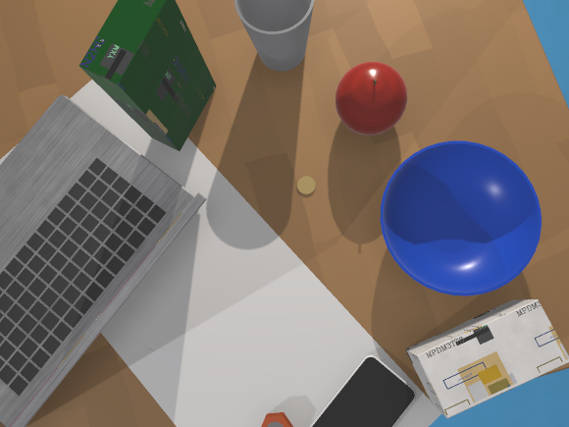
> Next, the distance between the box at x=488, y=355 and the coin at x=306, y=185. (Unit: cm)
The coin at x=306, y=185 lies at a distance from the box at x=488, y=355 of about 26.4 cm.
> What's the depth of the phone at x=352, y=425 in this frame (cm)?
The camera's distance to the phone at x=352, y=425 comes out to 51.2 cm.
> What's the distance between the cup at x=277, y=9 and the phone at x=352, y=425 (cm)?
Between the cup at x=277, y=9 and the phone at x=352, y=425, the distance is 47.8 cm.
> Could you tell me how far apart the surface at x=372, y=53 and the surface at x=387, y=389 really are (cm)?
The distance separating the surface at x=372, y=53 and the surface at x=387, y=389 is roughly 39.2 cm.
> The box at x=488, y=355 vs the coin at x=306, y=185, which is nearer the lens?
From the camera's viewpoint, the closer of the box at x=488, y=355 and the coin at x=306, y=185 is the box.
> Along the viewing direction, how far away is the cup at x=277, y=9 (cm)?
The camera's distance to the cup at x=277, y=9 comes out to 57.8 cm.
